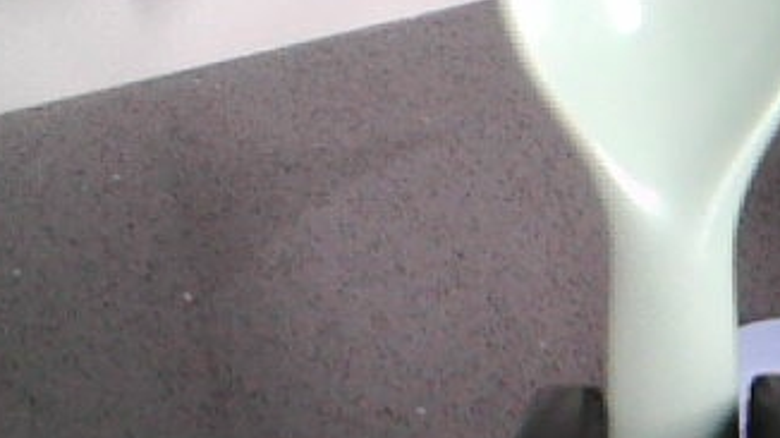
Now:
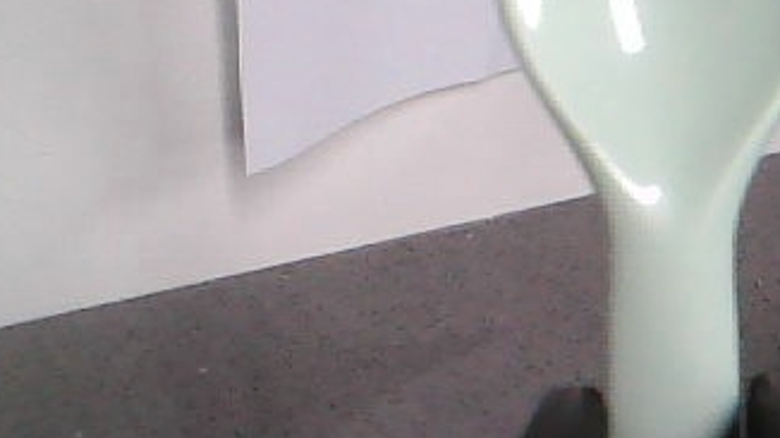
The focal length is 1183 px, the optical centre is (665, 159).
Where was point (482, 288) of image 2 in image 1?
[406, 89]
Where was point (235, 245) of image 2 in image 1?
[140, 49]
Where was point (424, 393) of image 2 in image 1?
[351, 195]
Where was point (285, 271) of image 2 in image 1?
[197, 76]
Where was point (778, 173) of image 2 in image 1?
out of view
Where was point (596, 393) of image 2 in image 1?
on the gripper
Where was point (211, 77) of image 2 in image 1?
out of view
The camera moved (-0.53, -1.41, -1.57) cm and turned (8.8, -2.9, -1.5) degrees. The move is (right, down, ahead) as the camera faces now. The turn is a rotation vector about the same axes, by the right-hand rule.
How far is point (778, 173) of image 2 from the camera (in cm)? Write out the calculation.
Same point in image 1: out of view, so can't triangulate
Depth ~ 82.3 cm
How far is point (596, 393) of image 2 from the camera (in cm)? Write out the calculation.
Same point in image 1: it moves with the camera, so can't triangulate
Depth ~ 11.4 cm
